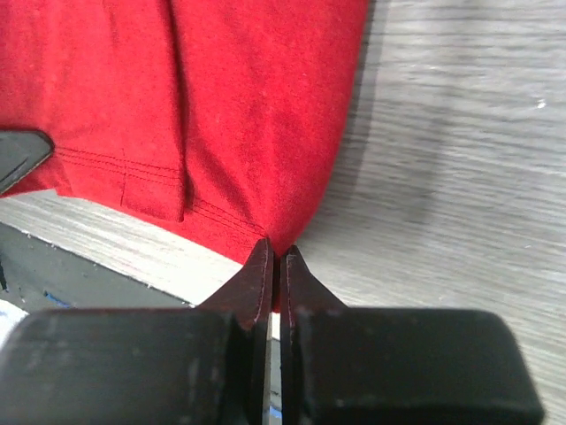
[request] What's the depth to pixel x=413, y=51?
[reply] Approx. 0.106 metres.
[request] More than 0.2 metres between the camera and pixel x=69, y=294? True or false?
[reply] True.
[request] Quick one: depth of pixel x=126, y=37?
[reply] Approx. 0.145 metres.
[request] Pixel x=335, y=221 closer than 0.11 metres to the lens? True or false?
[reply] False.
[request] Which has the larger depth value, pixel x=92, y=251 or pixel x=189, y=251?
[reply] Pixel x=92, y=251.
